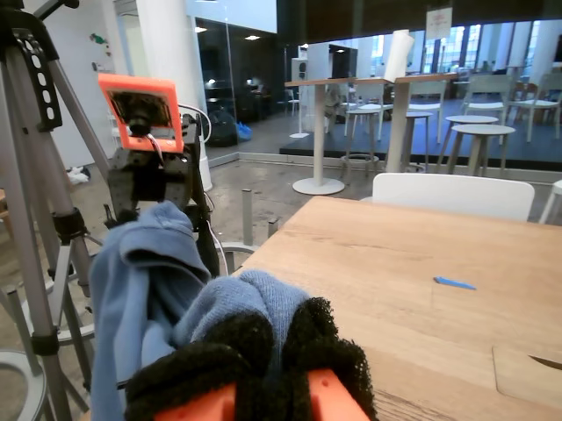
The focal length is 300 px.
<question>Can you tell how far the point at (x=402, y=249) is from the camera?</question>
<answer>It's about 0.712 m away.</answer>
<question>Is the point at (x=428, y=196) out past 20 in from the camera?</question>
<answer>Yep.</answer>
